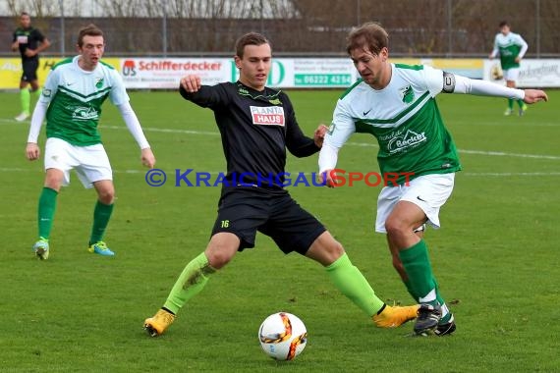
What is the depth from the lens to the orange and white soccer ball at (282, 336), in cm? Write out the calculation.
Edges: (257, 335), (307, 335)
Real span across the line of sight ≈ 25.7 cm
Apparent span = 307 - 257 = 50 px
Focal length ≈ 2160 px
Depth = focal length · real span / apparent span = 2160 · 25.7 / 50 = 1110.2 cm
